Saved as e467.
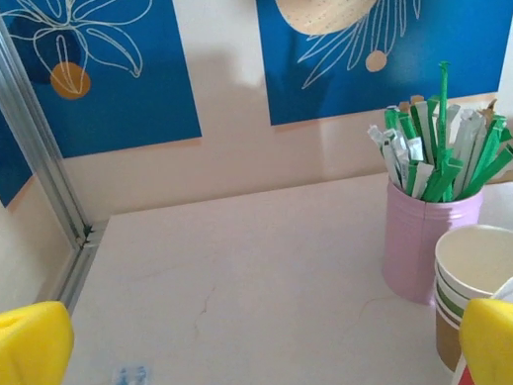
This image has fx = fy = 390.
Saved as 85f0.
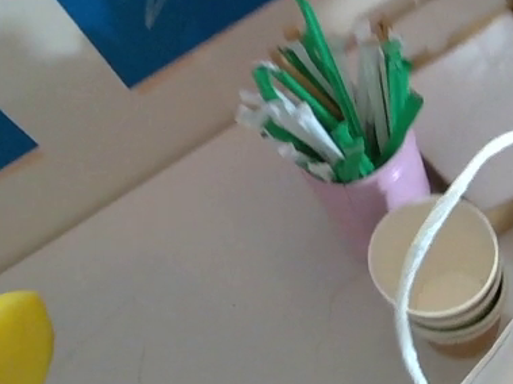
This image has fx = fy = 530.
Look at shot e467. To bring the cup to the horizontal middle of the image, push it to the left.
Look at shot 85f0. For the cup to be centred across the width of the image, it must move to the left.
